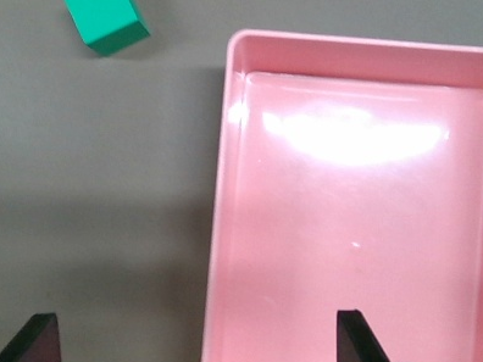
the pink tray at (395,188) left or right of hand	right
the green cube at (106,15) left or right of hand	left
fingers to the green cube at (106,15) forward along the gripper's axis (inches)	9
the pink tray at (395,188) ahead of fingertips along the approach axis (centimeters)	25
